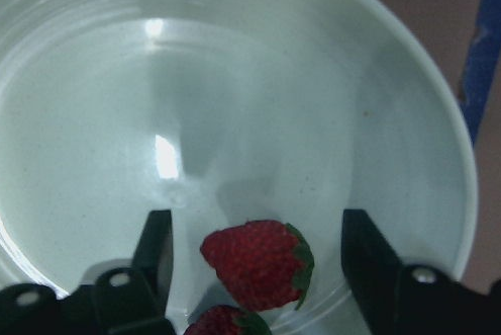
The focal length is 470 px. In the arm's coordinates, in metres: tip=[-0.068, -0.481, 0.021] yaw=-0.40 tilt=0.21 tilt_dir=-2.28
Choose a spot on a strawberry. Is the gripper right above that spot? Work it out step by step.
Strawberry: pixel (262, 261)
Spot straight below the gripper: (259, 209)
Gap right in the image ≈ 0.002 m
Gap up in the image ≈ -0.012 m
Image right, in the arm's axes = (cos(yaw), sin(yaw)) = (cos(-0.40), sin(-0.40)) = (0.921, -0.389)
Image up, in the arm's axes = (-sin(yaw), cos(yaw)) = (0.389, 0.921)
Move = gap right * image right + gap up * image up = 0.002 * (0.921, -0.389) + (-0.012) * (0.389, 0.921) = (-0.003, -0.012) m
Target = tip + move = (-0.068, -0.481) + (-0.003, -0.012) = (-0.071, -0.493) m
Length of the move = sqrt((-0.003)^2 + (-0.012)^2) = 0.012 m
Lined up (within 0.02 m)? 0.012 < 0.02, so yes
